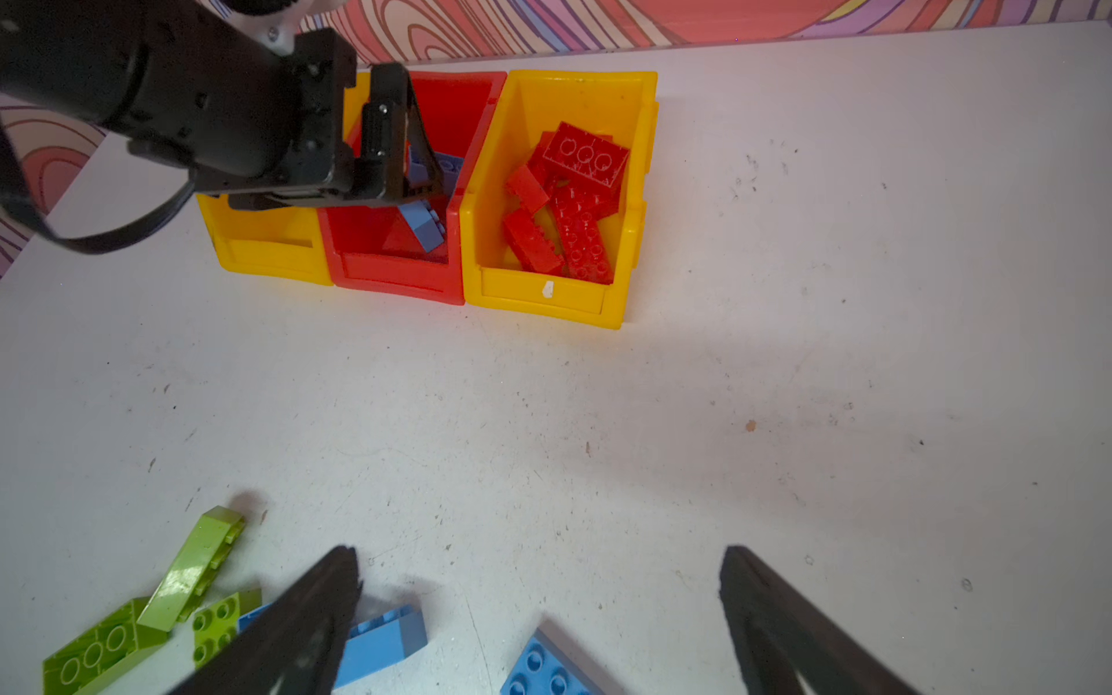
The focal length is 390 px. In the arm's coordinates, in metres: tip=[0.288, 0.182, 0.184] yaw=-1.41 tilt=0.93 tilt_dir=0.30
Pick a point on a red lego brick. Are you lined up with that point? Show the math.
Red lego brick: pixel (581, 155)
Spot straight below the gripper: (578, 554)
Offset right in the picture ≈ 0.020 m
Offset up in the picture ≈ 0.269 m
Picture right, in the arm's axes = (cos(yaw), sin(yaw)) = (cos(-1.41), sin(-1.41)) = (0.160, -0.987)
Picture up, in the arm's axes = (-sin(yaw), cos(yaw)) = (0.987, 0.160)
Move = offset right × picture right + offset up × picture up = 0.020 × (0.160, -0.987) + 0.269 × (0.987, 0.160) = (0.269, 0.023) m
New position = tip + move = (0.288, 0.182) + (0.269, 0.023) = (0.557, 0.205) m
Length of the move = √(0.269² + 0.023²) = 0.270 m
Lined up (within 0.02 m)? 0.270 ≥ 0.02, so no
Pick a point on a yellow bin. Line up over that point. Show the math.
Yellow bin: pixel (608, 102)
Spot straight below the gripper: (578, 554)
Offset right in the picture ≈ 0.045 m
Offset up in the picture ≈ 0.306 m
Picture right, in the arm's axes = (cos(yaw), sin(yaw)) = (cos(-1.41), sin(-1.41)) = (0.160, -0.987)
Picture up, in the arm's axes = (-sin(yaw), cos(yaw)) = (0.987, 0.160)
Move = offset right × picture right + offset up × picture up = 0.045 × (0.160, -0.987) + 0.306 × (0.987, 0.160) = (0.309, 0.005) m
New position = tip + move = (0.288, 0.182) + (0.309, 0.005) = (0.597, 0.187) m
Length of the move = √(0.309² + 0.005²) = 0.309 m
Lined up already (within 0.02 m)? 0.309 ≥ 0.02, so no
